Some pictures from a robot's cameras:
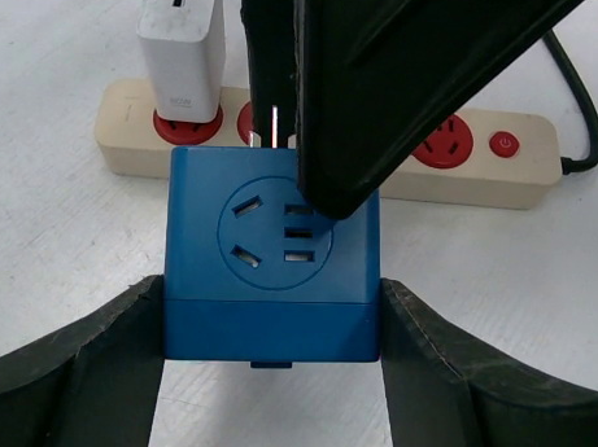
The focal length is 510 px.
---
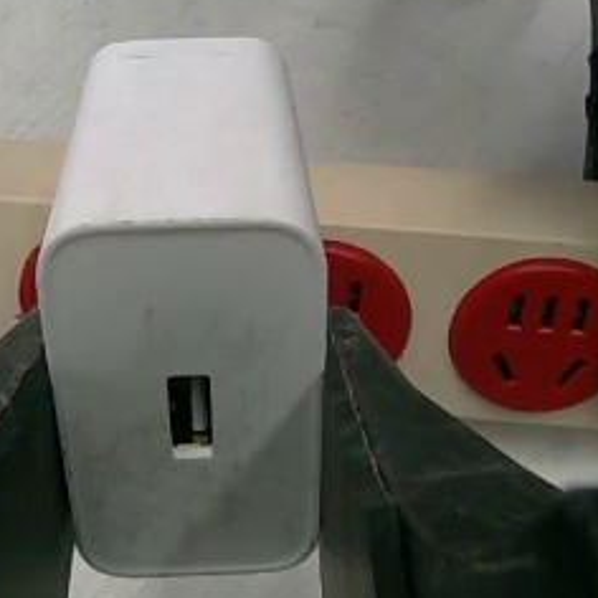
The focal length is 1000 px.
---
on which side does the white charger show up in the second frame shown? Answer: left
